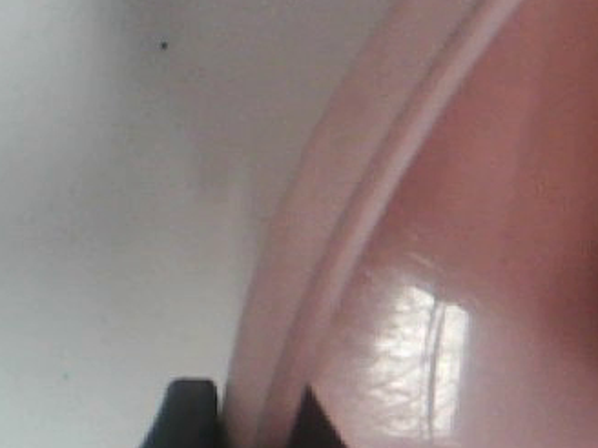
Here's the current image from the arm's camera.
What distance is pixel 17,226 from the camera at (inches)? about 5.9 inches
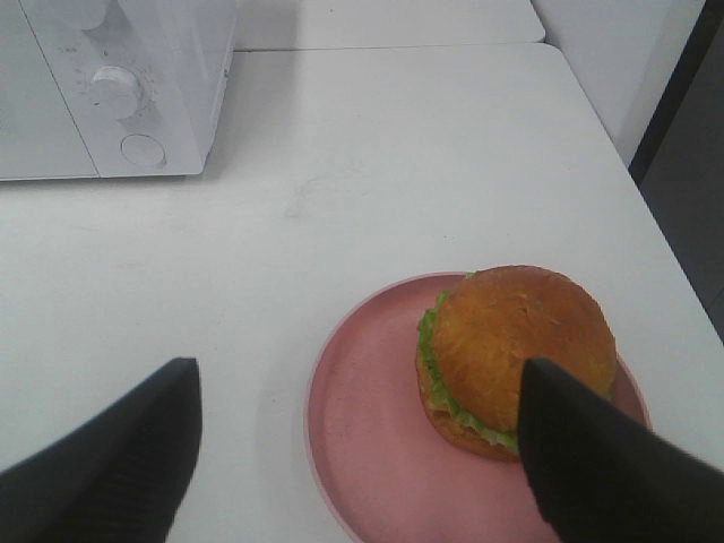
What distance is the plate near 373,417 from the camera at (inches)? about 14.5 inches
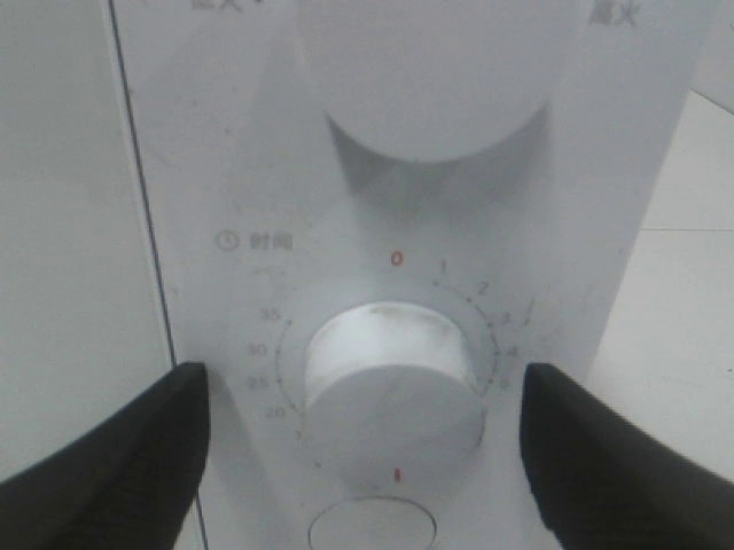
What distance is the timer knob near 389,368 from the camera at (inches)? about 4.2 inches
